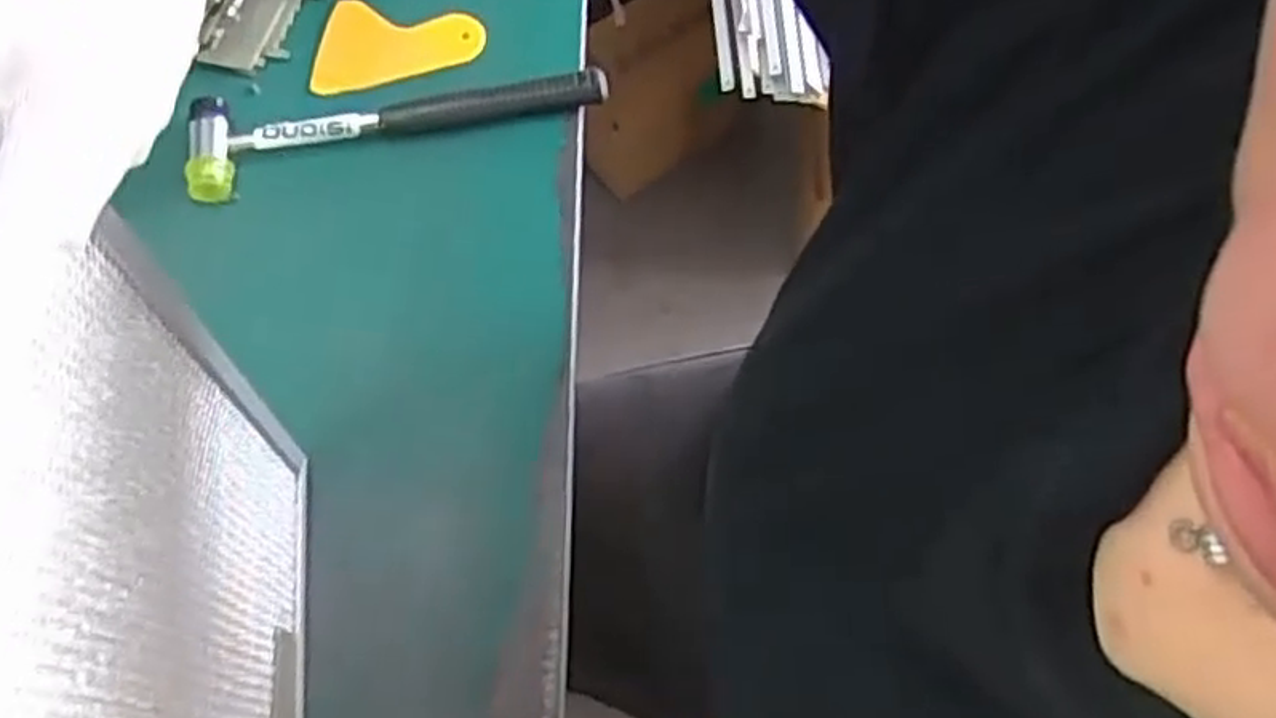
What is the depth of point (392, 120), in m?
0.607
